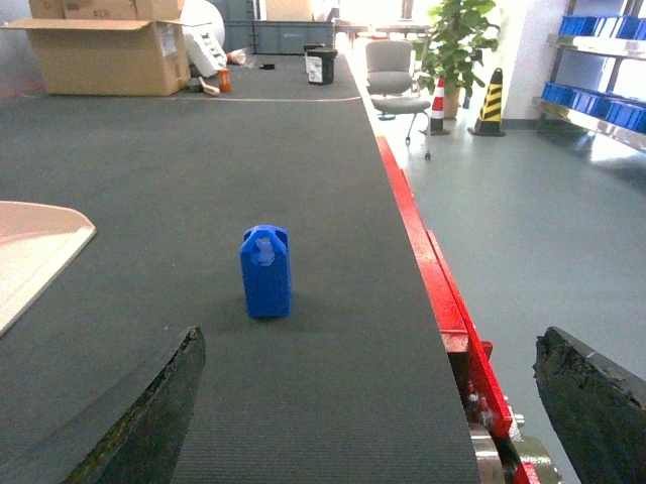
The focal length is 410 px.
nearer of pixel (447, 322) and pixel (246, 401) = pixel (246, 401)
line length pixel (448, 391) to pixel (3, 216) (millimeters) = 598
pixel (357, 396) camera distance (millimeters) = 342
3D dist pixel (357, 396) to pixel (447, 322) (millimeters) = 145
